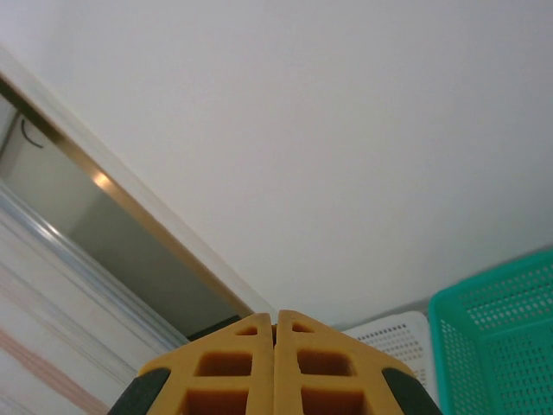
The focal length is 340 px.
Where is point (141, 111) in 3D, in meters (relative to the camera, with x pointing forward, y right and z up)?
(0.724, -0.284, 0.201)

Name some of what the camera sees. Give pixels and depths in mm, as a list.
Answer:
- plain white wall (346, 130): 606 mm

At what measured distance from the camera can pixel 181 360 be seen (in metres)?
0.067

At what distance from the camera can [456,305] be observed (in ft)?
1.996

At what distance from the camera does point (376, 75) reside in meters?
0.543

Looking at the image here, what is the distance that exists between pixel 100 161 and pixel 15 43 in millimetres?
295

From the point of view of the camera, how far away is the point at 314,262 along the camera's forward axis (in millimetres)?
802

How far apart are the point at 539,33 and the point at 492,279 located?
1.223 ft

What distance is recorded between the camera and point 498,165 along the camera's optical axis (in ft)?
1.832

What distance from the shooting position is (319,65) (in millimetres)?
562

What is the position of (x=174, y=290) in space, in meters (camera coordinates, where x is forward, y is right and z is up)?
(3.453, -1.020, -0.869)

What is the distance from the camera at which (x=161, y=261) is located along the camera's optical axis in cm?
327.3

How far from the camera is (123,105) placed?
28.79 inches

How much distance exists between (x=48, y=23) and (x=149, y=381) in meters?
0.854

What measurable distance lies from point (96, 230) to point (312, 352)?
3.583 meters

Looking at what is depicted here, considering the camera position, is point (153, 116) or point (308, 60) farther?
point (153, 116)

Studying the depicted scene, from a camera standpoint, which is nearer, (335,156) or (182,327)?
(335,156)

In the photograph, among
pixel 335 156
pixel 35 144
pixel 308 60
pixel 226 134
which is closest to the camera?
pixel 308 60
